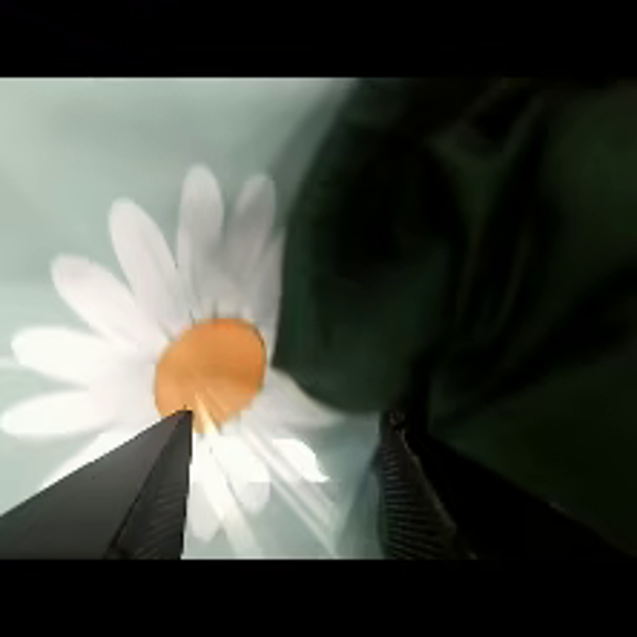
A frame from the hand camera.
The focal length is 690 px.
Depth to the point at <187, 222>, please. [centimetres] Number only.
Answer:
19.1
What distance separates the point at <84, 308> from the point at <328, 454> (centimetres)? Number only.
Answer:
11.4
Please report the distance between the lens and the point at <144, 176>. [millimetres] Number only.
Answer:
180
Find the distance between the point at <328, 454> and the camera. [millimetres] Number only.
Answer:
257
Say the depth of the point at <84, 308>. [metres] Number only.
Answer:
0.182
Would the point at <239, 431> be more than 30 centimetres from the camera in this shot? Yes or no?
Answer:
no
